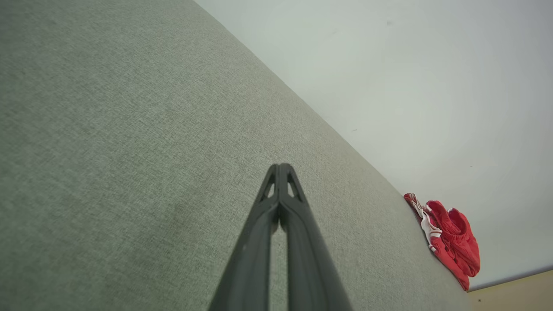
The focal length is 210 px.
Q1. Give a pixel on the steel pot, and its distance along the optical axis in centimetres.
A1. steel pot not found

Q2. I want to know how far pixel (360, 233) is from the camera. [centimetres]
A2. around 27.1cm

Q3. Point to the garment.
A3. (451, 238)

